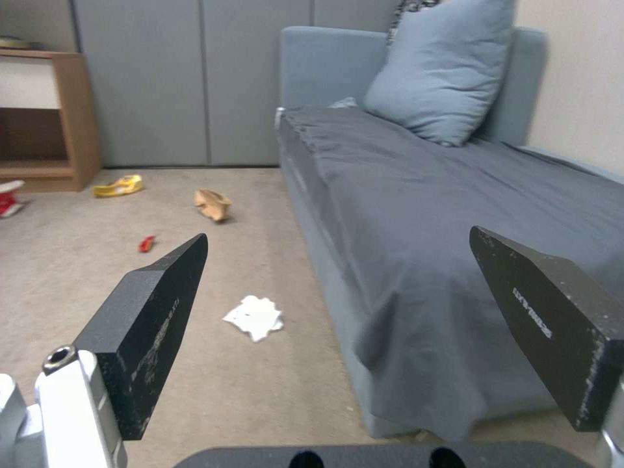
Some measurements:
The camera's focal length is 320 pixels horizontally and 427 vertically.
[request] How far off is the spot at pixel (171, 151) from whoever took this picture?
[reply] 162.3 cm
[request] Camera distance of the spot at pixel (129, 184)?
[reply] 137.9 cm
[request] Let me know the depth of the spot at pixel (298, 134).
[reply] 94.8 cm
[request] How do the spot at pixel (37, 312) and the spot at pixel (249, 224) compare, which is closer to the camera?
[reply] The spot at pixel (37, 312)
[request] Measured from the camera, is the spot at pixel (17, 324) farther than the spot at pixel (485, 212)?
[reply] Yes
